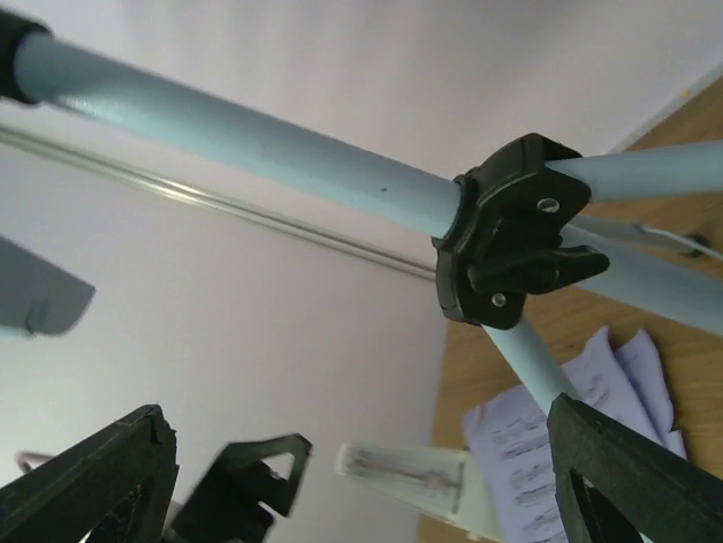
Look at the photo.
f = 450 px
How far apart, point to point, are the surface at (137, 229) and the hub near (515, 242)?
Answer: Roughly 839 millimetres
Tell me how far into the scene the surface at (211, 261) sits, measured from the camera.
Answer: Roughly 845 millimetres
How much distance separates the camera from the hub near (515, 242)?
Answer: Roughly 133 millimetres
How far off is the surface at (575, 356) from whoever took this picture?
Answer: Roughly 482 millimetres
